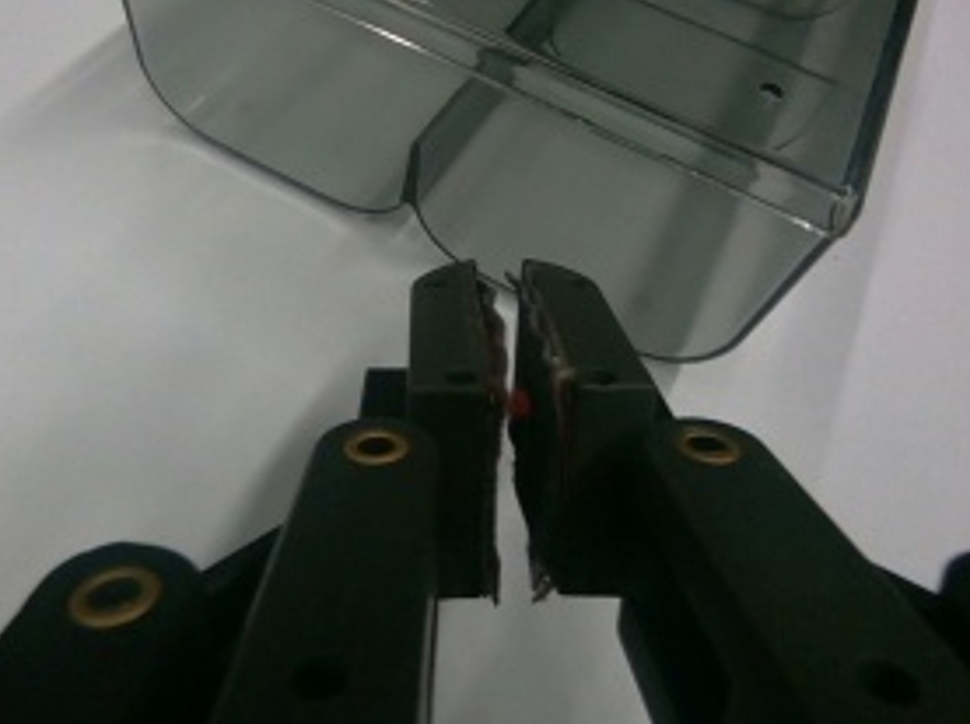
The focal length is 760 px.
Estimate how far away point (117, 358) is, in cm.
12.4
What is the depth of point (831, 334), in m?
0.14
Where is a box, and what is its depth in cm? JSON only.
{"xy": [527, 57], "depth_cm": 10.1}
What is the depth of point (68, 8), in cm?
17.2
